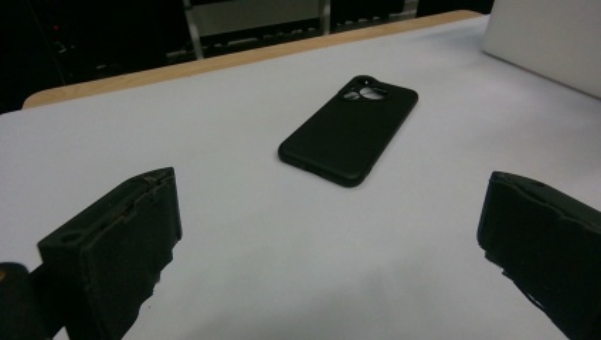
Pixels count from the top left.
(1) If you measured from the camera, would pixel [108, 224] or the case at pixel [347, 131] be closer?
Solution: pixel [108, 224]
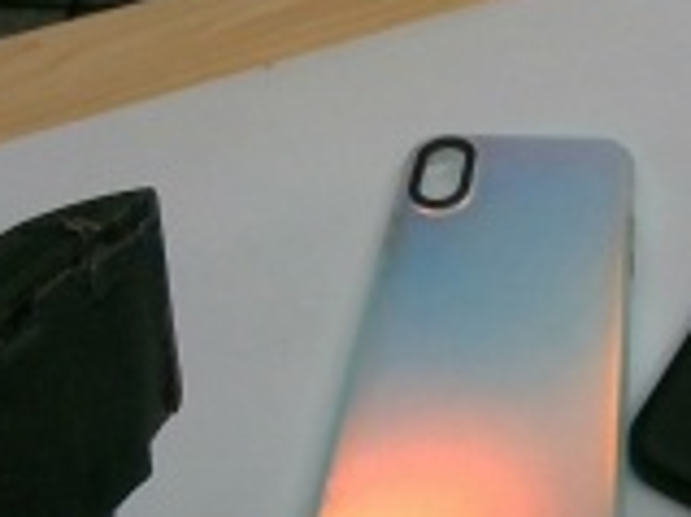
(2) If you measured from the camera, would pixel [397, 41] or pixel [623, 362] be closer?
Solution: pixel [623, 362]
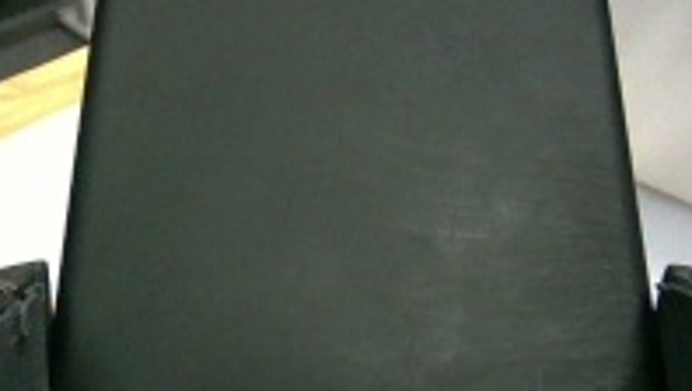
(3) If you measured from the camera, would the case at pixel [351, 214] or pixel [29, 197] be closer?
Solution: the case at pixel [351, 214]
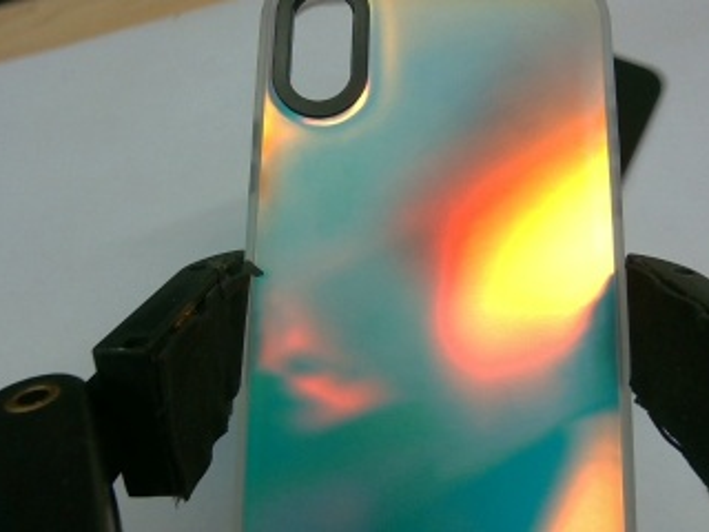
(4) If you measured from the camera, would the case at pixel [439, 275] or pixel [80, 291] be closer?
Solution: the case at pixel [439, 275]
